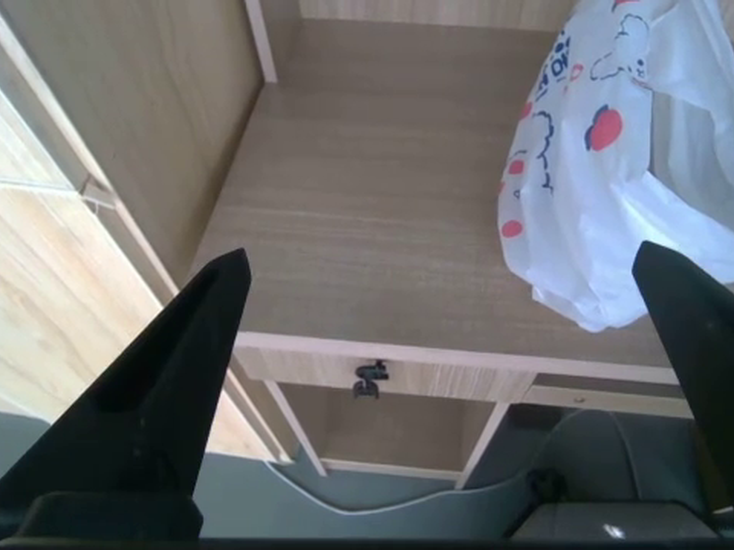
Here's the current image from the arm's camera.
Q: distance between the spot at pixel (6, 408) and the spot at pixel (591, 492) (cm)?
125.2 cm

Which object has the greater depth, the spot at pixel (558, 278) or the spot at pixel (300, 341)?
the spot at pixel (300, 341)

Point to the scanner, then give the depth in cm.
I don't see the scanner anywhere in the frame.

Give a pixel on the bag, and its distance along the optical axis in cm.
(638, 168), 28.0 cm

